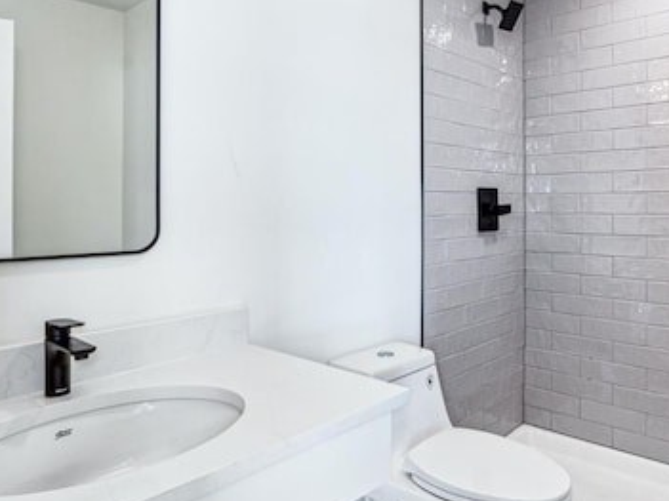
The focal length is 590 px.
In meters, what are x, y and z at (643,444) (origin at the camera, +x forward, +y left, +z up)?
(2.56, -1.32, -0.82)

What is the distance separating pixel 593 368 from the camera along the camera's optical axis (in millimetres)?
2686

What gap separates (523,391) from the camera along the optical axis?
9.60ft

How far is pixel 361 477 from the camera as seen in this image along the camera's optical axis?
3.82 feet

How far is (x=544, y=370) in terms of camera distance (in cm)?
285

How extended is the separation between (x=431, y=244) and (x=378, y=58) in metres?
0.75

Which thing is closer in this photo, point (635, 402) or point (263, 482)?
point (263, 482)

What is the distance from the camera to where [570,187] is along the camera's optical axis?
2689 millimetres

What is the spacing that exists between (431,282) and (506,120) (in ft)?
3.03

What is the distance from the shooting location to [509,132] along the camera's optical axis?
8.90 feet

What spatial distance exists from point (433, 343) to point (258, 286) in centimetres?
92

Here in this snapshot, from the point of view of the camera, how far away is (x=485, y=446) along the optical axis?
1876mm

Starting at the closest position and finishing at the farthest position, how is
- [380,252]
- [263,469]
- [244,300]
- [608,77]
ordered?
[263,469] < [244,300] < [380,252] < [608,77]

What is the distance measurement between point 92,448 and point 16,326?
11.7 inches

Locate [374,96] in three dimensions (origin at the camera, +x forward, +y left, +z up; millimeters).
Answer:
(2023, -143, 549)

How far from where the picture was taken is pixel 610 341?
2.62 metres

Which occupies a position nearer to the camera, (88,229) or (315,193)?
(88,229)

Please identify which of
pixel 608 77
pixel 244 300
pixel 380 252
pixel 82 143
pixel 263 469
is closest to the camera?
pixel 263 469

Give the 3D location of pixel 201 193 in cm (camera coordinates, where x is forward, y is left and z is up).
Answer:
(155, 35, 15)

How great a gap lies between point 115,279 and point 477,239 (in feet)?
5.28

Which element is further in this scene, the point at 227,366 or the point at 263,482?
the point at 227,366

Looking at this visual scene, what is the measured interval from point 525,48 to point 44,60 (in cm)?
227

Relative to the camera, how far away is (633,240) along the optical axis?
2.51m
